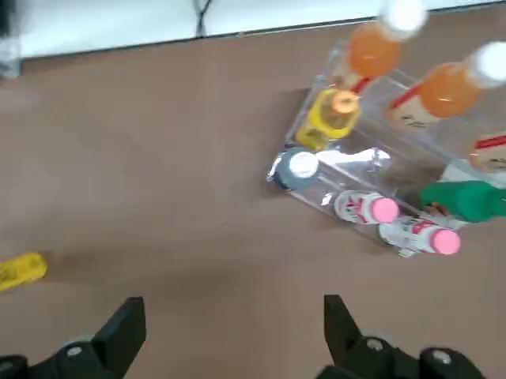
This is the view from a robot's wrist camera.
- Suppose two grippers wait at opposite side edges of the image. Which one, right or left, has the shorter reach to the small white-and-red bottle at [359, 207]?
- Right.
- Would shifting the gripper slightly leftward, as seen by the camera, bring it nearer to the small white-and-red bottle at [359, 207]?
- No.
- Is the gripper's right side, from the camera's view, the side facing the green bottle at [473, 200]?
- Yes.
